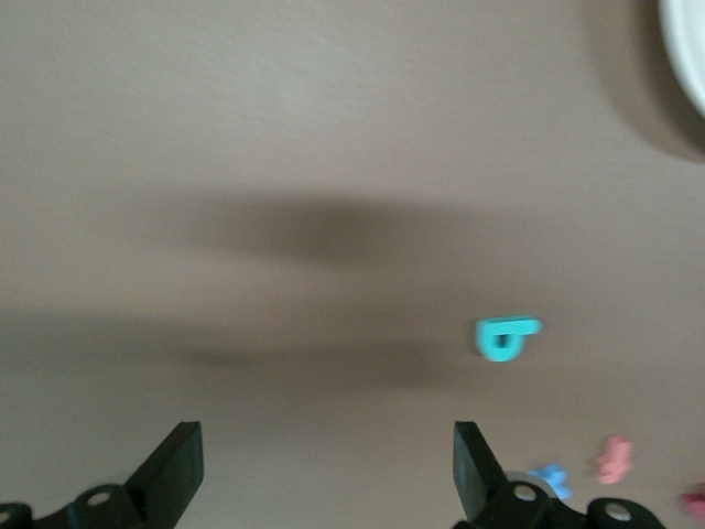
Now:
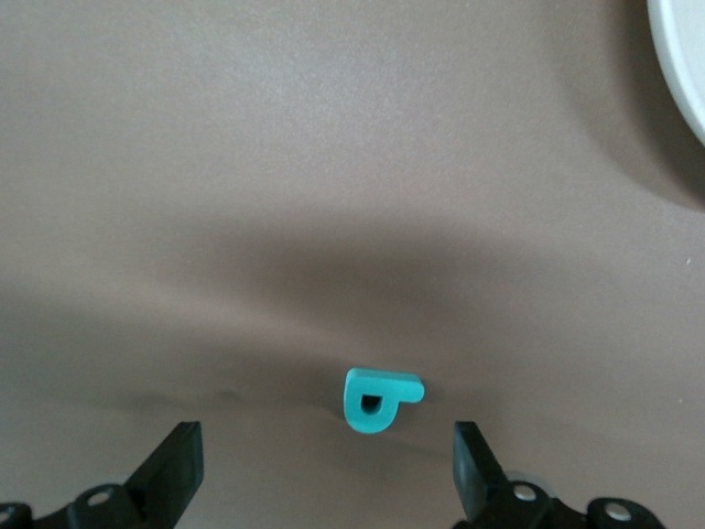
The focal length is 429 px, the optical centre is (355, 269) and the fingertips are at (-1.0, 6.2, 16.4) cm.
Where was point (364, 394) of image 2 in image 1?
[496, 335]
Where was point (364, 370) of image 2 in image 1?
[492, 319]
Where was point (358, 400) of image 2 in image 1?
[492, 340]
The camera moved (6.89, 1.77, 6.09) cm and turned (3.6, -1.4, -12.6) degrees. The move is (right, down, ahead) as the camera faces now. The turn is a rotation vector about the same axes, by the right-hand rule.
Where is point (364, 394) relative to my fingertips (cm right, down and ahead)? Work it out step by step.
In image 1: (496, 335)
Lens distortion: small
With the camera's turn undone = (496, 335) rotated by (-3.6, 1.4, 12.6) degrees = (488, 394)
Disparity in x = 488 - 364 = 124 px
Pixels from centre = 488 - 355 = 133 px
Depth = (focal length * move right - pixels from centre * move ahead) / disparity = (429 * 6.89 - 133 * 6.09) / 124 = (2955.81 - 809.97) / 124 = 2145.84 / 124 = 17.3 cm
Right of the camera = (x - centre x) * depth / focal length = (364 - 355) * 17.3 / 429 = 0.4 cm
Down from the camera = (y - centre y) * depth / focal length = (394 - 269) * 17.3 / 429 = 5.0 cm
Offset = (right, down, depth) - fingertips = (0.4, 5.0, 17.3) - (-1.0, 6.2, 16.4) = (1.4, -1.2, 0.9) cm
Between the fingers? maybe
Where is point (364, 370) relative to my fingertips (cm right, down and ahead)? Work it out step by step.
In image 1: (492, 319)
Lens distortion: small
With the camera's turn undone = (492, 319) rotated by (-3.6, 1.4, 12.6) degrees = (488, 377)
Disparity in x = 488 - 364 = 124 px
Pixels from centre = 488 - 355 = 133 px
Depth = (focal length * move right - pixels from centre * move ahead) / disparity = (429 * 6.89 - 133 * 6.09) / 124 = (2955.81 - 809.97) / 124 = 2145.84 / 124 = 17.3 cm
Right of the camera = (x - centre x) * depth / focal length = (364 - 355) * 17.3 / 429 = 0.4 cm
Down from the camera = (y - centre y) * depth / focal length = (370 - 269) * 17.3 / 429 = 4.1 cm
Offset = (right, down, depth) - fingertips = (0.4, 4.1, 17.3) - (-1.0, 6.2, 16.4) = (1.4, -2.1, 0.9) cm
Between the fingers? no
